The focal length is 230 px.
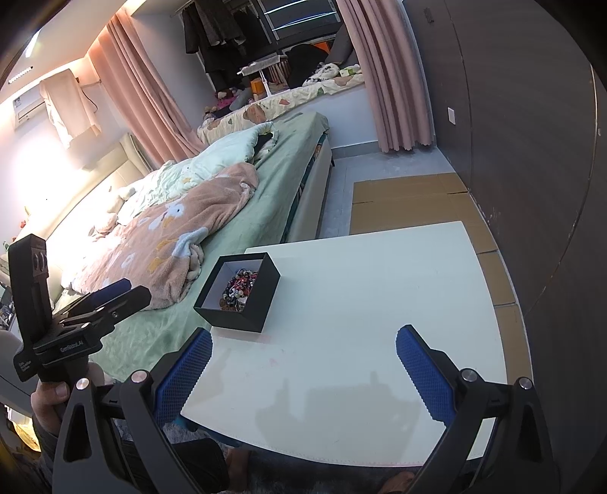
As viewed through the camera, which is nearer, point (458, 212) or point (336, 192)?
point (458, 212)

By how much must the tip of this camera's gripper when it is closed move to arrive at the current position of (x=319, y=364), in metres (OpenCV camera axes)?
(0.019, 0.099, 0.154)

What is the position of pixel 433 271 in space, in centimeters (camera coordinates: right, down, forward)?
(19.5, 1.6, 31.2)

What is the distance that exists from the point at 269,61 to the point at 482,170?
5.488ft

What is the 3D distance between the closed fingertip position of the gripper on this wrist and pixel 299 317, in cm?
22.3

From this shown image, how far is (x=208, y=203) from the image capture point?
65.9 cm

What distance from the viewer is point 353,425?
8.38 inches

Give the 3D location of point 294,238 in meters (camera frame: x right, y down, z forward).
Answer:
(-0.033, -0.075, 0.802)

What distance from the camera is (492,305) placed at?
0.232m

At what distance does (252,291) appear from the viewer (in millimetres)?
336

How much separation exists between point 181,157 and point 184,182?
1.272 metres

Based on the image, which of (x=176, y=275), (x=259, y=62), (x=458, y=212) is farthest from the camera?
(x=259, y=62)

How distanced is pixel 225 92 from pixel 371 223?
231.7cm

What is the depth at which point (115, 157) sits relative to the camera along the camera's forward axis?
166.5 centimetres

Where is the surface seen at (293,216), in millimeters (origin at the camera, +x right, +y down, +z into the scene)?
(-37, -166, 859)

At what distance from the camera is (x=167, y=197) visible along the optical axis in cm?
100.6

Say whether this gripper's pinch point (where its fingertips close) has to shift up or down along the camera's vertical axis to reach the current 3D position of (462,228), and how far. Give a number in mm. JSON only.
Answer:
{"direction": "up", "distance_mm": 93}

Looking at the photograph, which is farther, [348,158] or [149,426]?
[348,158]

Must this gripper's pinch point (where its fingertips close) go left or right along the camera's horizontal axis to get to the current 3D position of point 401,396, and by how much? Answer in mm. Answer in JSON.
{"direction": "right", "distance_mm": 110}

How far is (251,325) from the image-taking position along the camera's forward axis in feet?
1.094

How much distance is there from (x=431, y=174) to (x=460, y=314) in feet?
4.249

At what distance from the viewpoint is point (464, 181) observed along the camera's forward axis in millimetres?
1053

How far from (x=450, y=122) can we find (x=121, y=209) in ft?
7.160

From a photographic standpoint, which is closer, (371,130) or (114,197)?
(114,197)

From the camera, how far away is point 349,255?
0.398 metres

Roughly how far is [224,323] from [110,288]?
0.643ft

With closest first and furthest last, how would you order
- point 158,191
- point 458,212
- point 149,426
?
point 149,426
point 458,212
point 158,191
